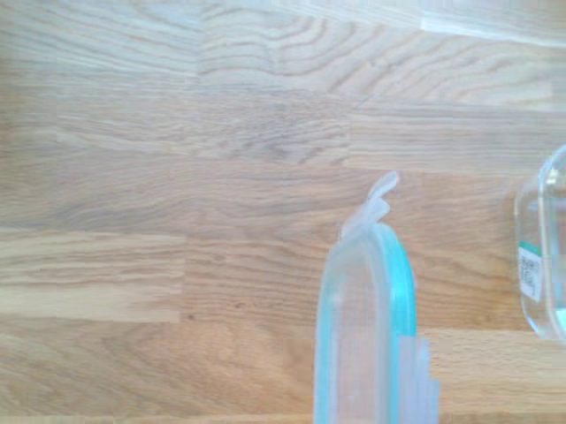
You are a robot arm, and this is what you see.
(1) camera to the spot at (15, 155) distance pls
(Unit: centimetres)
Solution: It's about 30.4 centimetres away.
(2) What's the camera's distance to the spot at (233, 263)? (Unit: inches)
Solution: Estimated at 12.5 inches.
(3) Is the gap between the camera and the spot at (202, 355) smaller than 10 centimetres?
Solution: Nope
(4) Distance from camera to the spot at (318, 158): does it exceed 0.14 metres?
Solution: Yep
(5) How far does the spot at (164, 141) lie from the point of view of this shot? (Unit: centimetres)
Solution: I'd estimate 32.2 centimetres.
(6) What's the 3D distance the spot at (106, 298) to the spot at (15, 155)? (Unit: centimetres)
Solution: About 9.6 centimetres, straight-line.
